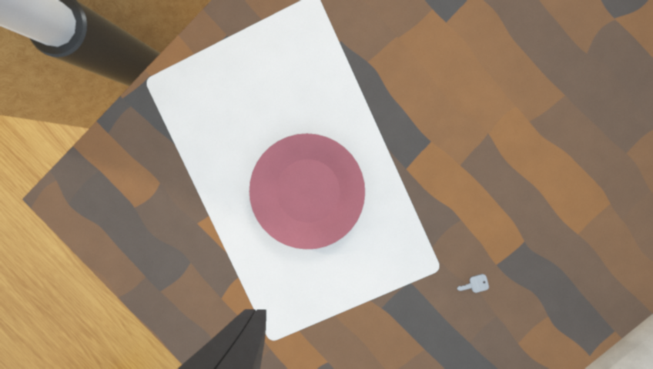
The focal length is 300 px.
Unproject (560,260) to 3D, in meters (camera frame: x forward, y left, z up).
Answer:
(0.424, -0.335, -0.110)

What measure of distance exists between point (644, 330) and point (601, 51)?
424mm

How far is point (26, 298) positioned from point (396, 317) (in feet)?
4.742

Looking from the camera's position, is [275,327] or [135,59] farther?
[135,59]

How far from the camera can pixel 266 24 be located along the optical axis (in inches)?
16.62

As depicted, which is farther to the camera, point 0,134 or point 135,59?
point 0,134

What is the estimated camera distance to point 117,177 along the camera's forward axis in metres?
0.446

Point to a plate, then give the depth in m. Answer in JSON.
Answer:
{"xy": [306, 191], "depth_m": 0.430}

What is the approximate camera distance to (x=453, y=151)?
42.2 centimetres

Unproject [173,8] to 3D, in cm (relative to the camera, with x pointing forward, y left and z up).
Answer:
(66.6, 34.4, 39.6)

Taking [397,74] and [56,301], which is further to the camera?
[56,301]

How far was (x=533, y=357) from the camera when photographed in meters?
0.434

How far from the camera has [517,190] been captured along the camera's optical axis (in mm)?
421

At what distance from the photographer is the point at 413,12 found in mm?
412

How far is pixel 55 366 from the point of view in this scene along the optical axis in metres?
1.140

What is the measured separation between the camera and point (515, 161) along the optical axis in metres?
0.419

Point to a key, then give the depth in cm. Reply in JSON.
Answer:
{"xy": [476, 284], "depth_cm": 42.8}

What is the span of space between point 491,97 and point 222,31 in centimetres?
39.5

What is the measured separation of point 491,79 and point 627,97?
18.6 cm
